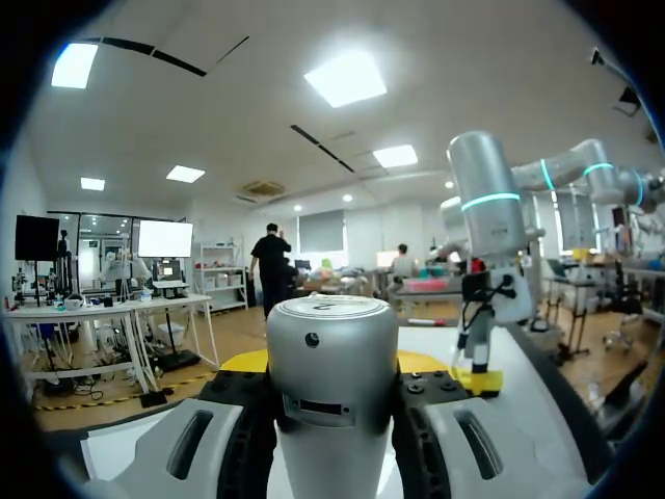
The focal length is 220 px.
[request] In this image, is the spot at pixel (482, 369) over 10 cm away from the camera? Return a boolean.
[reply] true
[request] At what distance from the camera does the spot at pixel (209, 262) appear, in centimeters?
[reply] 440.6
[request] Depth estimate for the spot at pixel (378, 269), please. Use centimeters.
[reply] 505.9
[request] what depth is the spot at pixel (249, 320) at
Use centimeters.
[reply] 372.8
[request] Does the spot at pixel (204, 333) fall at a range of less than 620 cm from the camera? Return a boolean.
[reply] true
